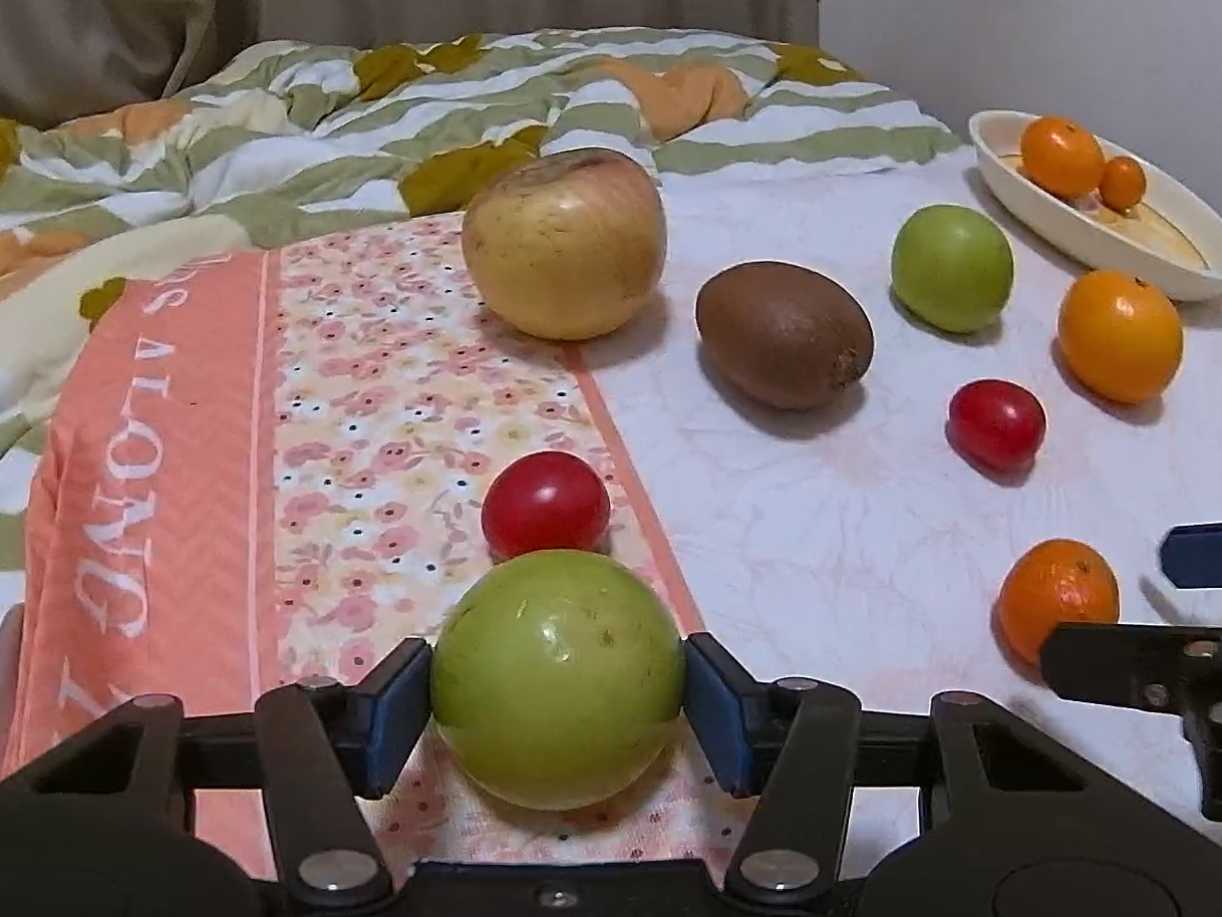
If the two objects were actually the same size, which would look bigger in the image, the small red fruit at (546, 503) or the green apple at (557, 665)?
the green apple
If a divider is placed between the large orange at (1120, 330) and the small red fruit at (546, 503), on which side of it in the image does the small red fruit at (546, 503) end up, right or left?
left
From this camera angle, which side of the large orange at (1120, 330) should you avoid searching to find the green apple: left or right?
right
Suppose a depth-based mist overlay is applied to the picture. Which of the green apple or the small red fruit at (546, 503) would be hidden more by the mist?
the small red fruit
